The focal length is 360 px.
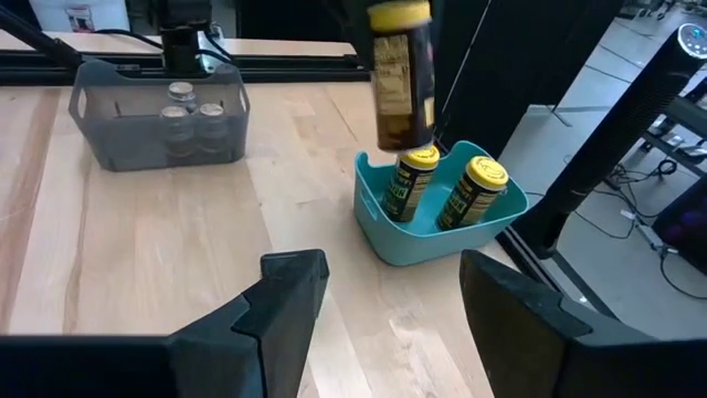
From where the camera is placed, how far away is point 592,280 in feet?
5.513

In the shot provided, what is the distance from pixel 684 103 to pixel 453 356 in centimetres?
269.2

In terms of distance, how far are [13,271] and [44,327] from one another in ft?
0.245

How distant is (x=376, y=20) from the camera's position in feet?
0.828

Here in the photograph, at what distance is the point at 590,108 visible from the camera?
3.122 m

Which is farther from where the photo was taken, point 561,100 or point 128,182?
point 561,100

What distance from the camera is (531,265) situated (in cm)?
45.7

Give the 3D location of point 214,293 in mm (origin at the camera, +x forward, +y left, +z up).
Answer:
(362, 142, -94)

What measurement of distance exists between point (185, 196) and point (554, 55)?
1.917m

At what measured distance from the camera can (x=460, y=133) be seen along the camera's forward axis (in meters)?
1.876

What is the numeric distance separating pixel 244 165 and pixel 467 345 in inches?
14.34

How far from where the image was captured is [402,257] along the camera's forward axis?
16.08 inches

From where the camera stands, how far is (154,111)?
526 millimetres

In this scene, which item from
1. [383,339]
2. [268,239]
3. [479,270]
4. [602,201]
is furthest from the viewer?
[602,201]

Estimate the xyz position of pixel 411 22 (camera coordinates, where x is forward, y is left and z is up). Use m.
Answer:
(0.248, -0.039, 0.125)

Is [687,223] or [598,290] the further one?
[687,223]

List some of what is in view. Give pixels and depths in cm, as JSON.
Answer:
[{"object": "yellow-lidded jar", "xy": [400, 75], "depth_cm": 26.9}, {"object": "teal tray", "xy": [443, 239], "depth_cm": 39.3}]

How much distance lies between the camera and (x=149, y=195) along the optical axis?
43.1cm
